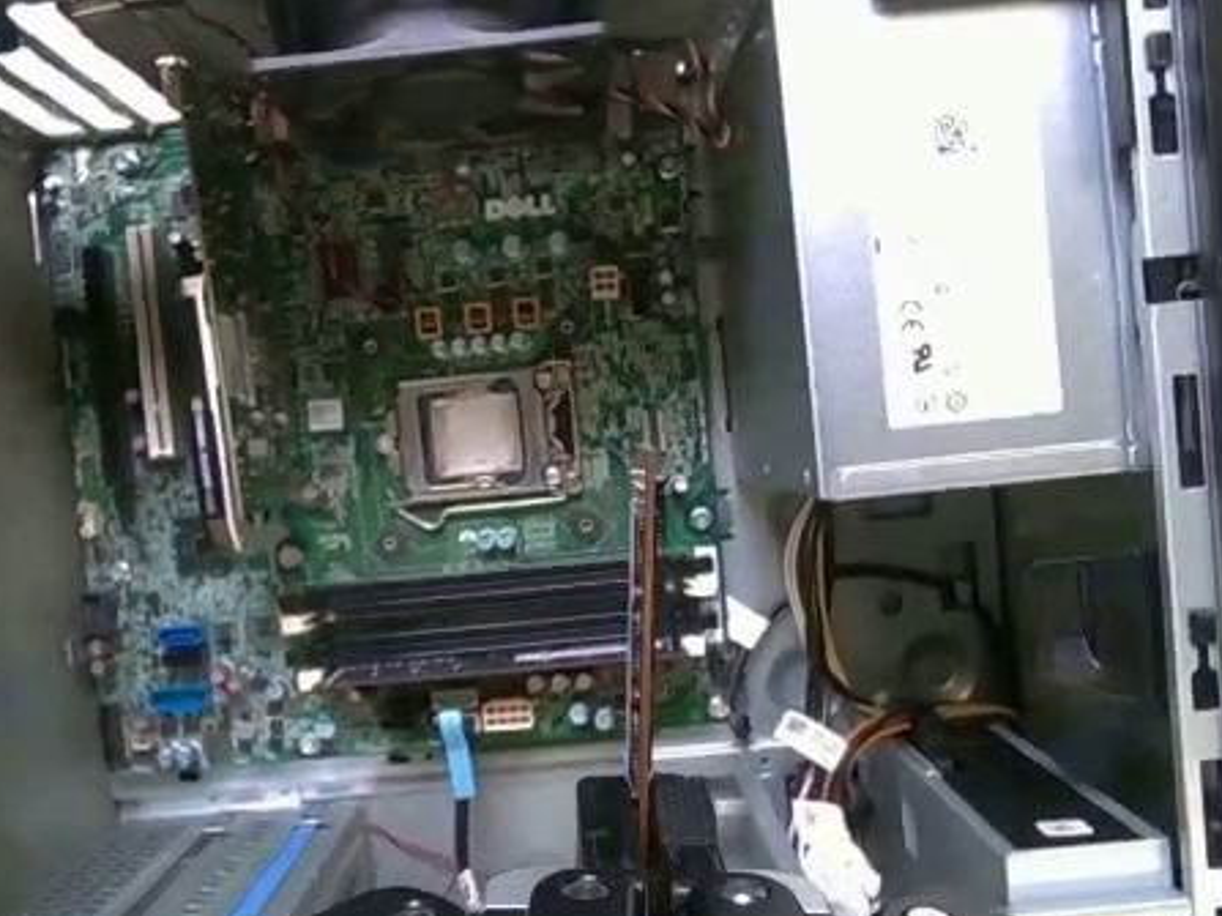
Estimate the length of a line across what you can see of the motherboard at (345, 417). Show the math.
True size ≈ 24.1 cm
Edges: (72, 438), (704, 391)
Apparent size = √((704 − 72)² + (438 − 391)²) = 634 px
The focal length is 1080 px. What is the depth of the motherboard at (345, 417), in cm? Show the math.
Depth = focal length × true size ÷ apparent size = 1080 × 24.1 ÷ 634 = 41.1 cm
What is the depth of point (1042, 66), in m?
0.258
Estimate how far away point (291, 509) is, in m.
0.407
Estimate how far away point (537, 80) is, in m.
0.292
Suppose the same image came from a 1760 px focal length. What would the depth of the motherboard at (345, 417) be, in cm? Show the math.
Depth = focal length × true size ÷ apparent size = 1760 × 24.1 ÷ 634 = 66.9 cm
